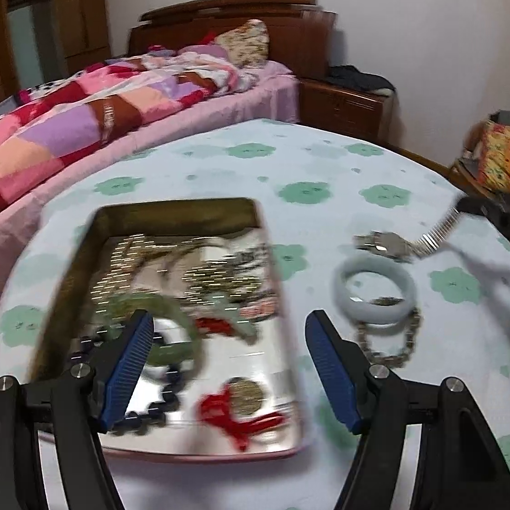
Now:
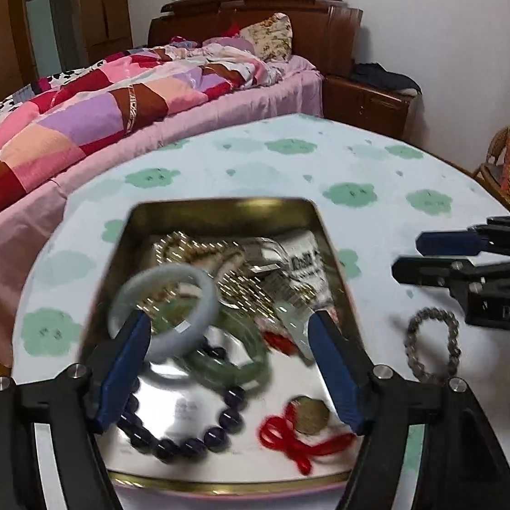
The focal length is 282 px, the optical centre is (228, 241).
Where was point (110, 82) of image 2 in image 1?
[87, 93]
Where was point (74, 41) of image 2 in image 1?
[54, 52]
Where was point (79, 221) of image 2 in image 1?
[51, 227]
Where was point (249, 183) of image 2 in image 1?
[207, 186]
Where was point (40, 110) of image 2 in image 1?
[21, 123]
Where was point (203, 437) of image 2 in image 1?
[149, 412]
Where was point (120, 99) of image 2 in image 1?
[96, 110]
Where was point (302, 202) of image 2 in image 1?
[247, 203]
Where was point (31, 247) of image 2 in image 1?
[12, 255]
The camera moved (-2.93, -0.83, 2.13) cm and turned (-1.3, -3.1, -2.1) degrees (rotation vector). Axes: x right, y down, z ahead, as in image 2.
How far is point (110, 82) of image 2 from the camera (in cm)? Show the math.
In image 1: (87, 93)
Lens distortion: too large to triangulate
Depth ≈ 95.2 cm
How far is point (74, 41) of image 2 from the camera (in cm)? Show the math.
In image 1: (54, 52)
Lens distortion: too large to triangulate
Depth ≈ 224.7 cm
